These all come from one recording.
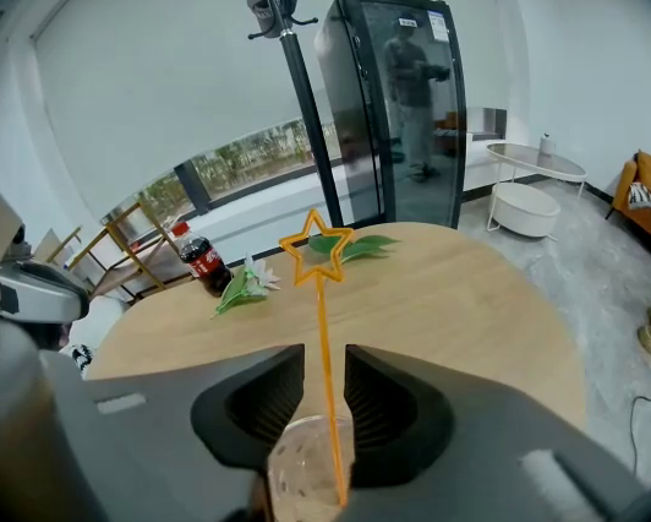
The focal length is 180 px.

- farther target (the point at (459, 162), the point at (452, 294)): the point at (459, 162)
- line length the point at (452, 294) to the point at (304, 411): 23.7 cm
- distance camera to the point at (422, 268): 27.3 cm
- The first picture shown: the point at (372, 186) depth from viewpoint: 62.3 cm
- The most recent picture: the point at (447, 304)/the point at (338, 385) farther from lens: the point at (447, 304)
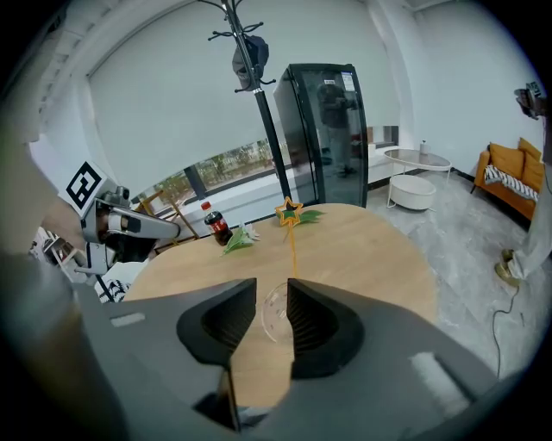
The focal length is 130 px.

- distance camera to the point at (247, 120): 95.1 cm
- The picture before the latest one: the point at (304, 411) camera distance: 17.4 cm
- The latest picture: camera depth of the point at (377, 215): 34.3 cm
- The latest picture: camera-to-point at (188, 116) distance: 83.6 cm
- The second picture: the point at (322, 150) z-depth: 60.0 cm
